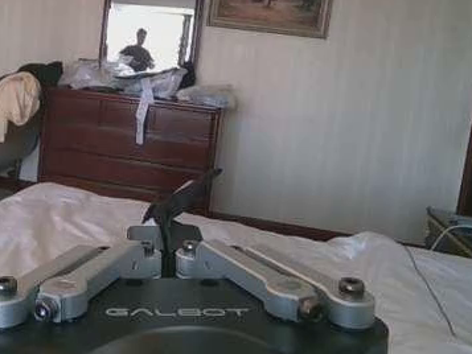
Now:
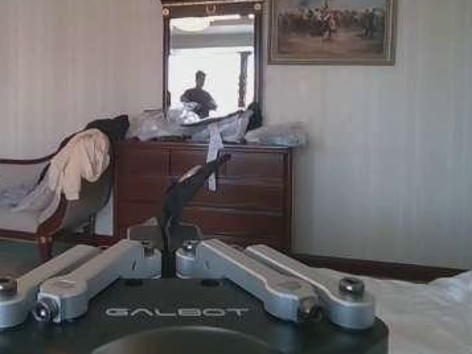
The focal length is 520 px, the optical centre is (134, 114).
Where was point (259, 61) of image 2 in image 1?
[199, 21]
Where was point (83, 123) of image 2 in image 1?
[16, 66]
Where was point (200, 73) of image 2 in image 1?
[141, 30]
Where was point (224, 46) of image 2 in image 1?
[167, 6]
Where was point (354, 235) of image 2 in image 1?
[270, 198]
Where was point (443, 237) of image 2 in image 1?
[349, 205]
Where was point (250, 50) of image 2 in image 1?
[192, 12]
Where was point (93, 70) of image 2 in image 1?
[31, 13]
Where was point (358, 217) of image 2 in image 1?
[275, 181]
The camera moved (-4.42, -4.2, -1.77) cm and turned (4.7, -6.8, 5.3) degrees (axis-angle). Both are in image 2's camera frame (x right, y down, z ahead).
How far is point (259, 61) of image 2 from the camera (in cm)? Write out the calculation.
Match in image 1: (199, 21)
Lens distortion: small
With the camera's turn undone = (199, 21) rotated by (-4.7, 6.8, -5.3) degrees = (255, 54)
Disparity in y = 54 - 61 = -7 px, too small to triangulate
Estimated depth ≈ 362.2 cm
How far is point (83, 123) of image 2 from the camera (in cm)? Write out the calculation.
Match in image 1: (16, 66)
Lens distortion: small
With the camera's turn undone = (16, 66) rotated by (-4.7, 6.8, -5.3) degrees = (78, 117)
Disparity in y = 117 - 123 = -6 px, too small to triangulate
Estimated depth ≈ 413.5 cm
